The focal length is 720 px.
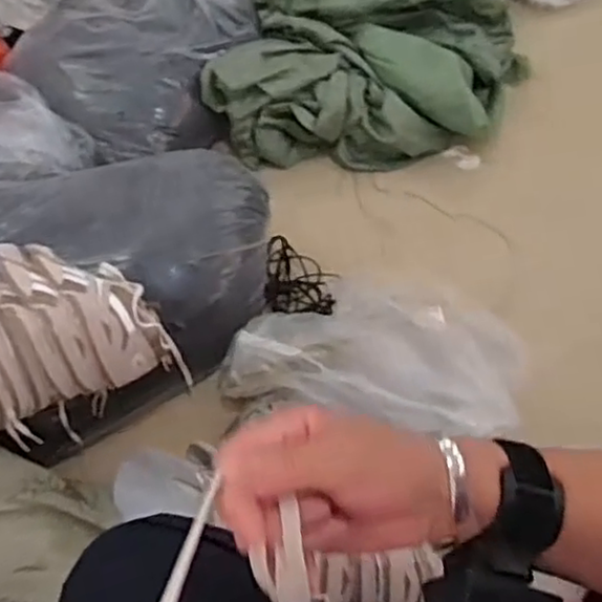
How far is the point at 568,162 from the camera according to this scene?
66.73 inches

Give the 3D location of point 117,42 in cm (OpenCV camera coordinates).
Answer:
(-32.5, -45.9, 126.6)

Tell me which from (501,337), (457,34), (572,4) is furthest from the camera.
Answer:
(572,4)

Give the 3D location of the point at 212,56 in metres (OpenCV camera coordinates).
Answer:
(-0.160, -0.443, 1.291)

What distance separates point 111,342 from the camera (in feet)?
2.818

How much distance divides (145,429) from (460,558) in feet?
2.353

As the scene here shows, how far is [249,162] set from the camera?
1357mm

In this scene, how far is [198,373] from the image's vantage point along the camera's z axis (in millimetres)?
1058

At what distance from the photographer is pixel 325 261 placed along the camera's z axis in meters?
1.209

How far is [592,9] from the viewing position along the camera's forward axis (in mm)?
1499

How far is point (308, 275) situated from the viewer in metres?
1.164

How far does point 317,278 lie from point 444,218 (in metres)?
0.262

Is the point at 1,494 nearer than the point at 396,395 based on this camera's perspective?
Yes

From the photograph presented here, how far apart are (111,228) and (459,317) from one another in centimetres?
55.3

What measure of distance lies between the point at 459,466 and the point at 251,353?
2.183ft

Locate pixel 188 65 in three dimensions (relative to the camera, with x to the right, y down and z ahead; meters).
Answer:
(-0.205, -0.427, 1.294)

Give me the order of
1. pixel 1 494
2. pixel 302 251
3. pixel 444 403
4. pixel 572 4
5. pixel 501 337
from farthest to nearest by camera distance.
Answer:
pixel 572 4, pixel 302 251, pixel 501 337, pixel 444 403, pixel 1 494

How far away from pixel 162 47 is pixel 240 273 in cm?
48.2

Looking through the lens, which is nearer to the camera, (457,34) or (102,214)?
(102,214)

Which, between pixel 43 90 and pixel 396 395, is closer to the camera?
pixel 396 395

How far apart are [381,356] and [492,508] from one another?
62.1cm

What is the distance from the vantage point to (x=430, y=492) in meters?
0.345

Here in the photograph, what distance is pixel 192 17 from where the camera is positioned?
1.285 meters
